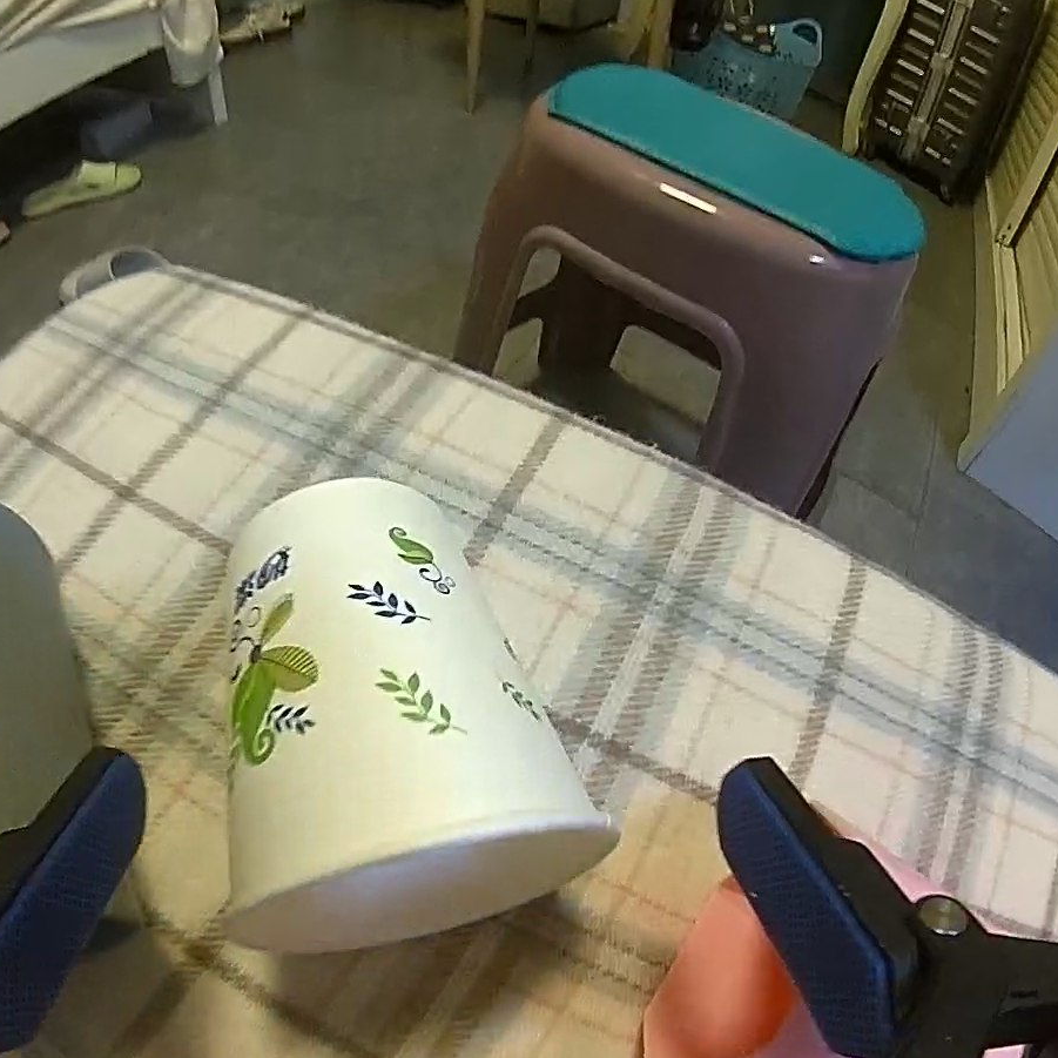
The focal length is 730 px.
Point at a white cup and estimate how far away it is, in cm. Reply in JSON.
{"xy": [405, 789], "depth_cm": 9.8}
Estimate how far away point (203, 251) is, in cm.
112.8
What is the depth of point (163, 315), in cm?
25.5
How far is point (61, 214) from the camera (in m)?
1.216
